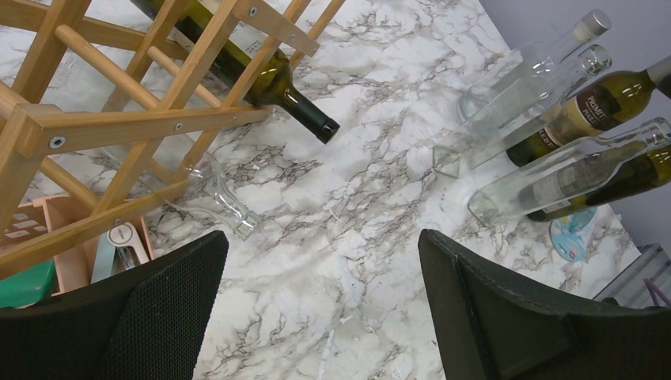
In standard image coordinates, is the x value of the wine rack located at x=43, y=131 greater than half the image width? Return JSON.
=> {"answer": "no"}
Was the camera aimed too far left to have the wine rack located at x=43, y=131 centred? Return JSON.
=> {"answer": "no"}
